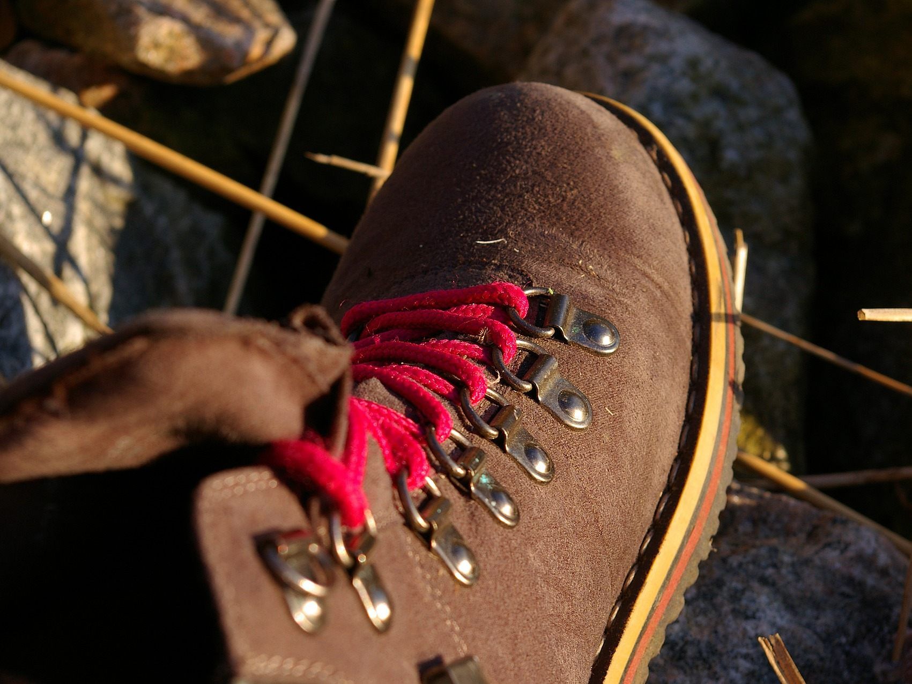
Before I go further, how long is the metal d-ring at 362,568? 0.027 meters.
how long is the thing, the thin twig at 740,268 0.028 meters.
The metal d-ring at 362,568 is how far from the camera? 0.269 meters.
Let me know the depth of the red shoelace. 0.332 meters.
